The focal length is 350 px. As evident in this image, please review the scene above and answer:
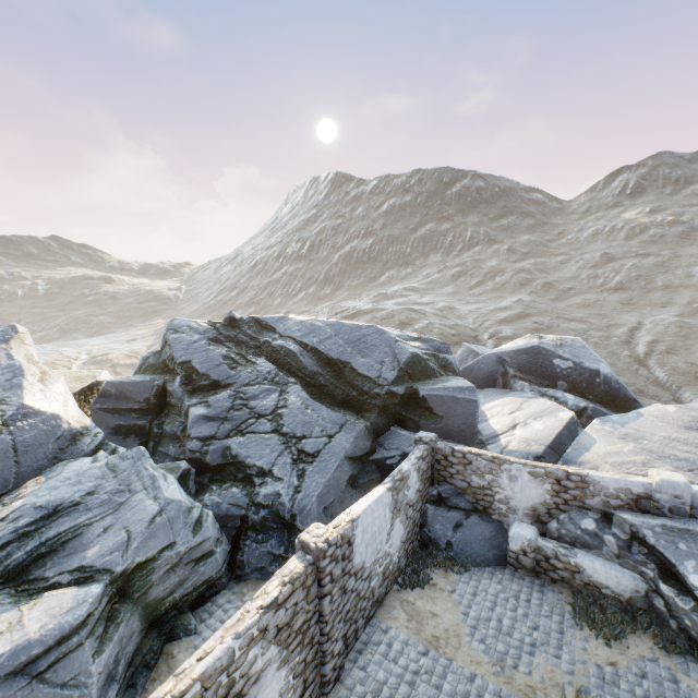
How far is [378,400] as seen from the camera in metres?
14.0

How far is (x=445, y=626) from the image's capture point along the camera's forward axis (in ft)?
27.8

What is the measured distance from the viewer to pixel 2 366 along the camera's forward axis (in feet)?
41.1

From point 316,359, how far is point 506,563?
9943mm

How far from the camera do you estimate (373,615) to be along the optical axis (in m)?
8.80

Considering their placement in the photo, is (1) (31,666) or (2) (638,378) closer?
(1) (31,666)

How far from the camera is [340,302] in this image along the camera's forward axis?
2773 inches

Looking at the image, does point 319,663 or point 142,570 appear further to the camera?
point 142,570

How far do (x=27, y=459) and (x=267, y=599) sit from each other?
9218 mm

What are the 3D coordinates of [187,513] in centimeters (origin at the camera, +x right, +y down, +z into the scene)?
(-424, 430, 913)

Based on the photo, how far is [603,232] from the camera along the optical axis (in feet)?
215

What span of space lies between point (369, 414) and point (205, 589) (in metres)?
7.53

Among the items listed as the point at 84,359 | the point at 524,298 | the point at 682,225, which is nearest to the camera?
the point at 524,298

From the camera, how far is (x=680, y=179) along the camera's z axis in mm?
76625

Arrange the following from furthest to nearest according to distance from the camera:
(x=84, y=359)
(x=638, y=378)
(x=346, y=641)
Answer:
(x=84, y=359) > (x=638, y=378) > (x=346, y=641)

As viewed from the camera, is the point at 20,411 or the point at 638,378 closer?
the point at 20,411

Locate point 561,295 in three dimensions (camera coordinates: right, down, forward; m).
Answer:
(29.73, -7.57, 48.91)

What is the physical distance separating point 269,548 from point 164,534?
3102 millimetres

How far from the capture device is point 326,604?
682 cm

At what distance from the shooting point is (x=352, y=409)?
14391 millimetres

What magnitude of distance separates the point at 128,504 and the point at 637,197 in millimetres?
104138

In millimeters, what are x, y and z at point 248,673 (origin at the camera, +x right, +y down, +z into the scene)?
(-1557, 5008, 5387)

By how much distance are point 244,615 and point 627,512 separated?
9856 mm
